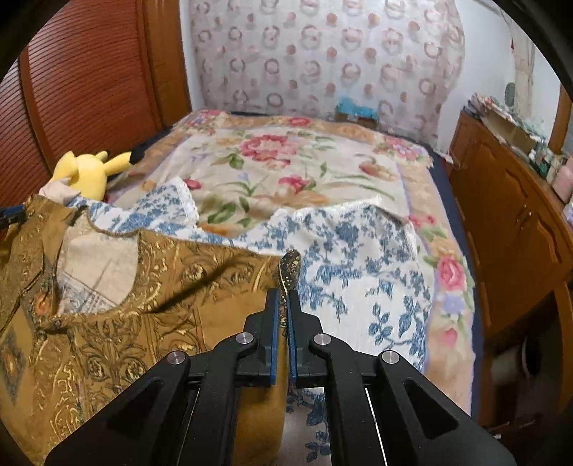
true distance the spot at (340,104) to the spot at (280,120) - 0.74 m
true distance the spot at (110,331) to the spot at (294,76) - 1.94 m
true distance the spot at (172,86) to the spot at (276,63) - 0.94 m
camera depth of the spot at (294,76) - 1.46 m
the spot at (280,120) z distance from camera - 1.11 m
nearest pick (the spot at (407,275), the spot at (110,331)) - the spot at (110,331)
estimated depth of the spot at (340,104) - 1.49 m
